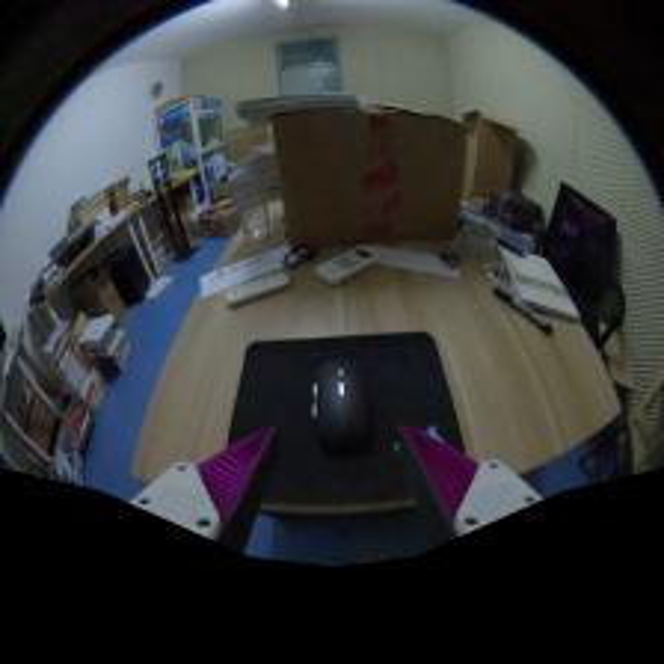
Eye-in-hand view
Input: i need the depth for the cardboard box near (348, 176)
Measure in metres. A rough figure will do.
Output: 0.44 metres
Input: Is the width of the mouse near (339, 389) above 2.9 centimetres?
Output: Yes
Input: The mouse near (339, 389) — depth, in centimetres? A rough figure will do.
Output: 26 centimetres
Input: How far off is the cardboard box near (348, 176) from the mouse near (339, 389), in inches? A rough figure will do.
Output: 16 inches
